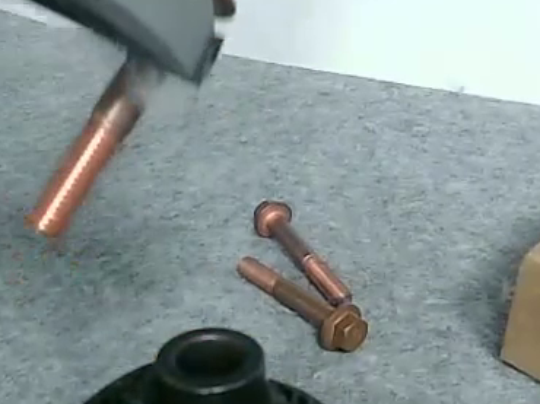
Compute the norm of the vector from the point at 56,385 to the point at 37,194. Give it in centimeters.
Best guess: 15.8 cm.
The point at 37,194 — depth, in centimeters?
Somewhere near 38.5 cm.
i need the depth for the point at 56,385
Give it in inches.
10.2 in.
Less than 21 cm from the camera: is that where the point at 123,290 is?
Nope
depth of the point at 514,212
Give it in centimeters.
Somewhere near 34.0 cm.
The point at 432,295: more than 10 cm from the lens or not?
Yep
